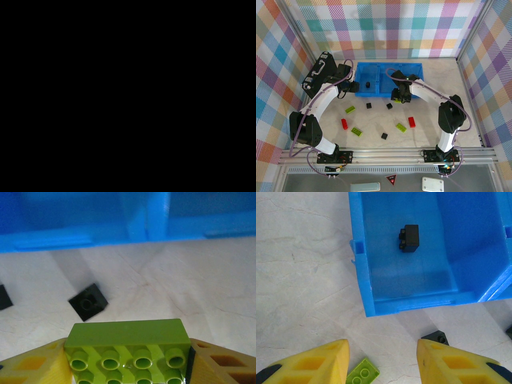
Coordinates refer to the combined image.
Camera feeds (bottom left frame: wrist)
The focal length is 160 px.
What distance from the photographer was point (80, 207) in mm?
167

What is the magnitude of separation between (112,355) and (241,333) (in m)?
0.174

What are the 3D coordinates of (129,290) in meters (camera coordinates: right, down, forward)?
(0.004, 0.002, 0.187)

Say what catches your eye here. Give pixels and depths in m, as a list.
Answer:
- lime-green lego [127,340]: 0.081 m

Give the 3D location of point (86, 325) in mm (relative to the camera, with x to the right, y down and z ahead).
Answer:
(-23, 22, 93)

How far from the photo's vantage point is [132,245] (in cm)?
17.3

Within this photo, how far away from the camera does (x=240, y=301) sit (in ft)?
0.561

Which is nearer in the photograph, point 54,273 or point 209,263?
point 209,263

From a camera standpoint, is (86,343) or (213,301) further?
(213,301)

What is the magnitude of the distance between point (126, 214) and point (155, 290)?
0.104 meters

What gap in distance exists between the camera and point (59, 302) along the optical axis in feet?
0.676

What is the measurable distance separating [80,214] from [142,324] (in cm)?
13.9

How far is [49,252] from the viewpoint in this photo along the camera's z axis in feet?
0.621

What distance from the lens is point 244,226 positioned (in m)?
0.105

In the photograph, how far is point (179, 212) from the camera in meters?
0.155

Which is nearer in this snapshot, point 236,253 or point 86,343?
point 86,343

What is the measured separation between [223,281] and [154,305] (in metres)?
0.080

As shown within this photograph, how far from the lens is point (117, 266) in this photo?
181 millimetres
